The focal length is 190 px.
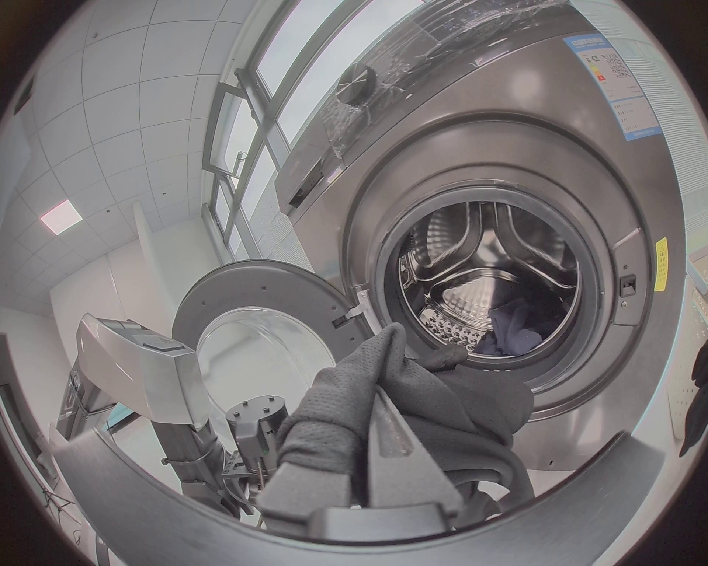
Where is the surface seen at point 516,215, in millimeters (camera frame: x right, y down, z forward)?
(365, -151, 339)

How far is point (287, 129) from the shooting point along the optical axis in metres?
1.282

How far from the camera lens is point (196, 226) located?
306.0cm

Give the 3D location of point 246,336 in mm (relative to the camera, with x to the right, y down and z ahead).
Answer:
(-185, 93, 294)

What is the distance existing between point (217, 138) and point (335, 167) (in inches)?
110.12

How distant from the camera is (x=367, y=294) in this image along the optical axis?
1.150ft

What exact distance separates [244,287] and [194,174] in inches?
134.17

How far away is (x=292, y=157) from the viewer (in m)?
0.313

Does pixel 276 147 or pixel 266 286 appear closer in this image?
pixel 266 286

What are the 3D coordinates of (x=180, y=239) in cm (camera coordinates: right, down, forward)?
(-335.9, -83.3, 283.8)

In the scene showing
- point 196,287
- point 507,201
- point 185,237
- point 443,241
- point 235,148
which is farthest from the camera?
point 185,237

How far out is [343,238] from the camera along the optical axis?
0.320 meters

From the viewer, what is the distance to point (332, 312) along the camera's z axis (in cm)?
33.0

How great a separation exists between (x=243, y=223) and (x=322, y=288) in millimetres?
2700

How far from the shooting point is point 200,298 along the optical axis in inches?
11.76

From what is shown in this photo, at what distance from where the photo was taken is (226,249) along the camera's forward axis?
126.71 inches

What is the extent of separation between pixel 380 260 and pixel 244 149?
7.995 ft

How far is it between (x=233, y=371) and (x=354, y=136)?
1.413 ft

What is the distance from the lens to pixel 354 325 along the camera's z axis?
1.104 feet

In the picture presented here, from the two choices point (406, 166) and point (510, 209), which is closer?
point (406, 166)

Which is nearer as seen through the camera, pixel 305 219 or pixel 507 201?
pixel 507 201

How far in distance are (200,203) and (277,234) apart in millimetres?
2489

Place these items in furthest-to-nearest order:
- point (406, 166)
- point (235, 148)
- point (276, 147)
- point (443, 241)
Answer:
point (235, 148), point (276, 147), point (443, 241), point (406, 166)
